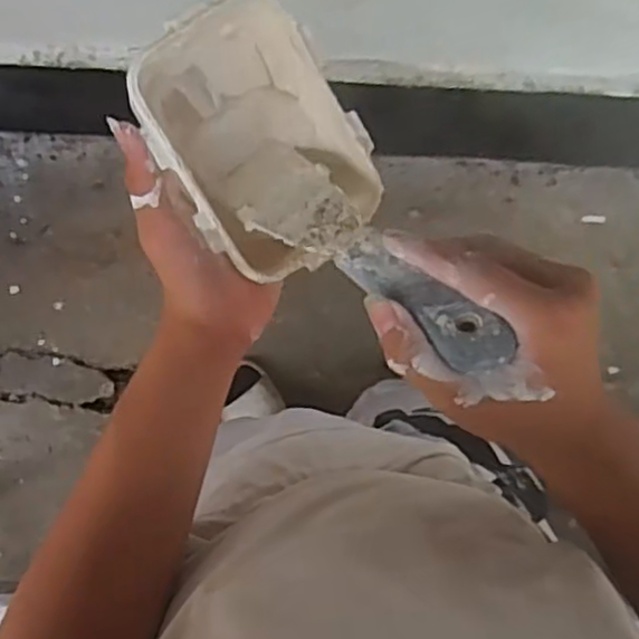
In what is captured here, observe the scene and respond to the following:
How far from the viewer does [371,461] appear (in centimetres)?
48.5

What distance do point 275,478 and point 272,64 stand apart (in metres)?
0.252

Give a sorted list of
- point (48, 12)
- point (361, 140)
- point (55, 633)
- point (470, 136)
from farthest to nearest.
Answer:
1. point (470, 136)
2. point (48, 12)
3. point (361, 140)
4. point (55, 633)

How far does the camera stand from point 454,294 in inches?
14.13

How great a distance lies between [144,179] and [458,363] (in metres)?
0.188

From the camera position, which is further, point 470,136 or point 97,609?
point 470,136

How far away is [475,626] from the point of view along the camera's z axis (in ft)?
0.978

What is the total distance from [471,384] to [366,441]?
170 millimetres

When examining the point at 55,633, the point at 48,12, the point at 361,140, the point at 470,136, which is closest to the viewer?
the point at 55,633

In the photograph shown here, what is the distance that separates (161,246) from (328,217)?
9.1 cm

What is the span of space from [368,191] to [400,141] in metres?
1.053

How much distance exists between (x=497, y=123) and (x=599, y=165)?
0.774ft

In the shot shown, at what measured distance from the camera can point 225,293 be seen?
1.409ft

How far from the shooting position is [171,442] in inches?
16.42

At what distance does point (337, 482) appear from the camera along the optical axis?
0.433m

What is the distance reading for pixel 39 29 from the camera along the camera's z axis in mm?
976

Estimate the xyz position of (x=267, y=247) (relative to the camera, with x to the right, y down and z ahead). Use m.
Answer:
(-0.030, -0.039, 0.425)

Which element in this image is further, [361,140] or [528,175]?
[528,175]

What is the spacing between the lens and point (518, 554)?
0.358 meters

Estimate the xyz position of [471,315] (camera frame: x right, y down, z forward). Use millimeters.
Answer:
(68, -1, 354)

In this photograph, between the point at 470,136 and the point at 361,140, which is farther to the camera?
the point at 470,136

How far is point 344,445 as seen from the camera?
51.1 cm

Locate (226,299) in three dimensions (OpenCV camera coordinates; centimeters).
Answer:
(-5.4, -1.0, 43.1)
